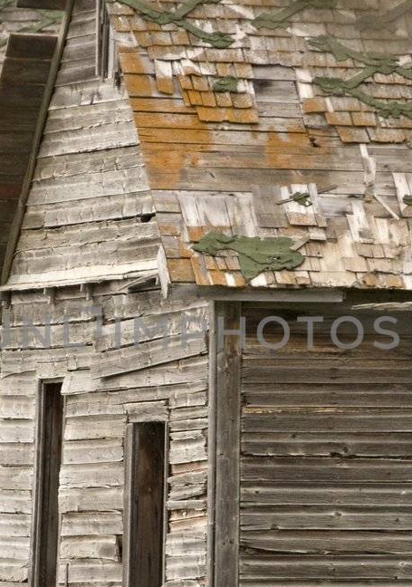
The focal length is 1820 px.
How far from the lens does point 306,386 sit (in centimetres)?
1087

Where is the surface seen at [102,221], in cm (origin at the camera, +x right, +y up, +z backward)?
(-70, 49, -1232)

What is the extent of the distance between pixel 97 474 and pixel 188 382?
1401 millimetres

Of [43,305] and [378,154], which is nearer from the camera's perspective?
[378,154]

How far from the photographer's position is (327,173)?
35.9ft

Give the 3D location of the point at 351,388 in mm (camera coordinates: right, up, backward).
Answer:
(874, -568, -10915)

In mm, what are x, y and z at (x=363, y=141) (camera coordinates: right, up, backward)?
(962, 926, -11147)

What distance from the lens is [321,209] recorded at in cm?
1077

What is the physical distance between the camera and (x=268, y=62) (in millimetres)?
11385

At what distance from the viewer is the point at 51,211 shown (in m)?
13.0

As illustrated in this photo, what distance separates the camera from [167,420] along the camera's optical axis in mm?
11196

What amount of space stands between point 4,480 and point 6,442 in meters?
0.28

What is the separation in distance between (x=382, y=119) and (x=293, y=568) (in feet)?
9.22

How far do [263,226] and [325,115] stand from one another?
1043mm

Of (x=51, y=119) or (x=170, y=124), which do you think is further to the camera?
(x=51, y=119)

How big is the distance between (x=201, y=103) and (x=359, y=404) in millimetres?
2050

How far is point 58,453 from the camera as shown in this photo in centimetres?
1285

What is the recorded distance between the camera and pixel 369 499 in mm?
10880

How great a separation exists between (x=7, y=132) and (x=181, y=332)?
278cm

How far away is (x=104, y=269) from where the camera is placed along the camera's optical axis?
478 inches
